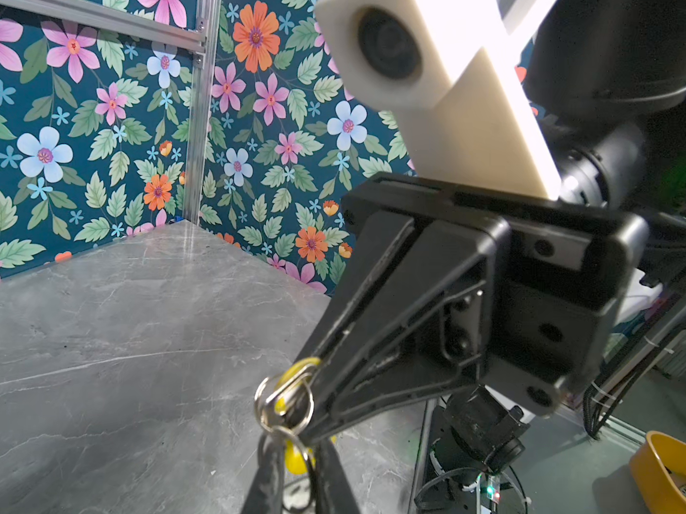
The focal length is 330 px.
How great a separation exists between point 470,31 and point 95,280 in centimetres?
68.1

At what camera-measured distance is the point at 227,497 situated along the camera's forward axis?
13.69 inches

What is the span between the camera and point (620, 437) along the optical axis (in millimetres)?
670

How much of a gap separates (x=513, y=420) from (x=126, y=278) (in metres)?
0.66

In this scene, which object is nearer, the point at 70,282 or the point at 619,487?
the point at 70,282

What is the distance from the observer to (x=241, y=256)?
30.52 inches

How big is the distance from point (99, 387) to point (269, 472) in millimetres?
461

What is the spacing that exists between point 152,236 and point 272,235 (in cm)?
28.8

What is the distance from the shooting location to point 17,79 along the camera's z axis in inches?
17.30

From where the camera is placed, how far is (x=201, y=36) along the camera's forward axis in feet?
2.29

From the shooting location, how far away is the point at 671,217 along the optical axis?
0.19m

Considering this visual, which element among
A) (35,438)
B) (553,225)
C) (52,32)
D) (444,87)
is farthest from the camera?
(52,32)

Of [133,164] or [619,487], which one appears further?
[133,164]

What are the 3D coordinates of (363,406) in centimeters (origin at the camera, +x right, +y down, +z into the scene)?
(0.6, 4.8, 11.0)

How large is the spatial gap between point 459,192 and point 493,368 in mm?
64

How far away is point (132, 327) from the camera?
0.49m

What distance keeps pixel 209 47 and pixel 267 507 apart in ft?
2.85

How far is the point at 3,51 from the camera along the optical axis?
1.360 ft

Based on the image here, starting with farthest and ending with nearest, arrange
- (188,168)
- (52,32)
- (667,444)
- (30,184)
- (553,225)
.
1. (188,168)
2. (667,444)
3. (30,184)
4. (52,32)
5. (553,225)

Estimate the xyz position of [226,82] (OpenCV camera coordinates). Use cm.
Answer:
(-27.7, -37.9, 74.9)

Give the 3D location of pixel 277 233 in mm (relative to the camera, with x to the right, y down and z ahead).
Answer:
(-177, -55, 834)

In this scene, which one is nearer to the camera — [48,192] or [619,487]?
[48,192]

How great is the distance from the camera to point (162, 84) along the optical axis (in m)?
0.67
